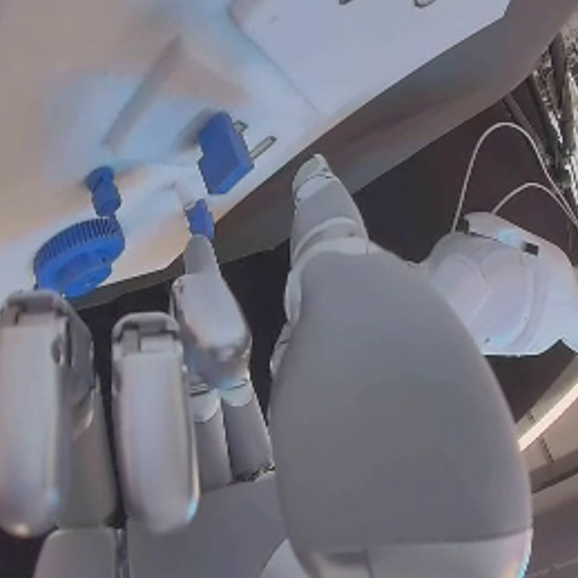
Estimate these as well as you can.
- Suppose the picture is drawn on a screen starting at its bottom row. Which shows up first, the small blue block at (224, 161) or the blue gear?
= the blue gear
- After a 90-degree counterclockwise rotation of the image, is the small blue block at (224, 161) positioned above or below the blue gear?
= above
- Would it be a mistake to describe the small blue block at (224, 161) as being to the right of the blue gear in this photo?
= no
